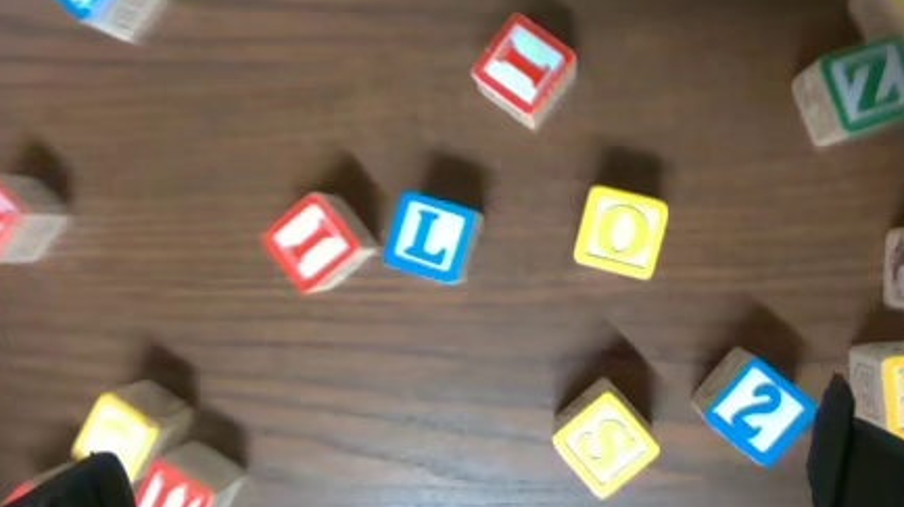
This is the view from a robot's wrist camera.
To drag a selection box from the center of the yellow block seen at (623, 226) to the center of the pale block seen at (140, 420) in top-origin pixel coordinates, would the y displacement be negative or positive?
Positive
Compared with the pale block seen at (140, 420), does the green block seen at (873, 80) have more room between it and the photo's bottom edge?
Yes
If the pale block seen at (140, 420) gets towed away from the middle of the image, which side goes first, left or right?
Left
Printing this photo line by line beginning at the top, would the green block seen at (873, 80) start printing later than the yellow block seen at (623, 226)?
No
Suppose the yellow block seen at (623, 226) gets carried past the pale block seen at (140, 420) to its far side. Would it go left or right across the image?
Left
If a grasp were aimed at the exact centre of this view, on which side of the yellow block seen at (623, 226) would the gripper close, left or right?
Left
